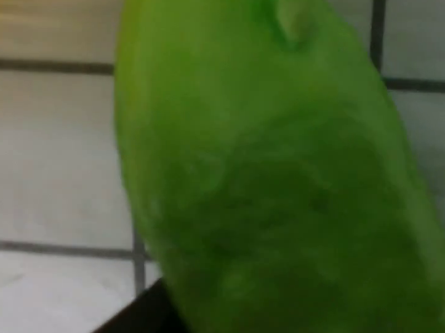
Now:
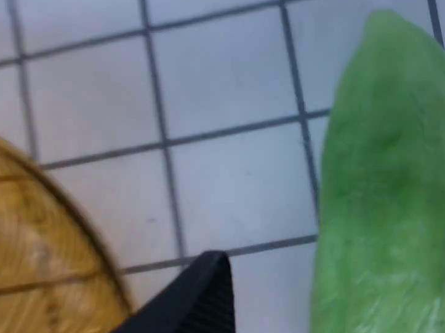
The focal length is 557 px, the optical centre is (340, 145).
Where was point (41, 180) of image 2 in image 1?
out of view
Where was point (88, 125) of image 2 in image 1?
out of view
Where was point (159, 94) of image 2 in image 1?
out of view
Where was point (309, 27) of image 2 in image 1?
out of view
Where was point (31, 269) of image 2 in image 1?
out of view
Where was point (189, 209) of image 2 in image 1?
out of view
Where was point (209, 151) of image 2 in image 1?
out of view
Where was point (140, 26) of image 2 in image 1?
out of view
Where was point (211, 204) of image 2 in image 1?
out of view
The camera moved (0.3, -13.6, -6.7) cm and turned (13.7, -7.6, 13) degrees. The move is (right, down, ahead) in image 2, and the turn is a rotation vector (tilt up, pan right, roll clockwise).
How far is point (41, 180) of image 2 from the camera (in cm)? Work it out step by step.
In image 1: out of view, so can't triangulate
Depth ~ 18.7 cm
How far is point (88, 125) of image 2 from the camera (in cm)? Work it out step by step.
In image 1: out of view, so can't triangulate
Depth ~ 19.6 cm
